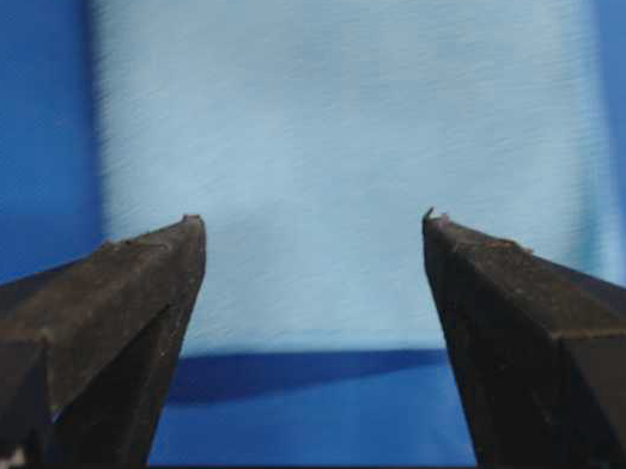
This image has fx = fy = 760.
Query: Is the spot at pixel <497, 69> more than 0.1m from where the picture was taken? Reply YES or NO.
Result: YES
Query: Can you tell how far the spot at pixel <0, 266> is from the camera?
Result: 0.221m
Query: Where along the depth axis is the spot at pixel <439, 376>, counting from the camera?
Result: 0.219m
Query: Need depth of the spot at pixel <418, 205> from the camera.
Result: 0.222m
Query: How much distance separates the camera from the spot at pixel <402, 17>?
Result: 0.222m
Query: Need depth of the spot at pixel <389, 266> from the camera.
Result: 0.220m
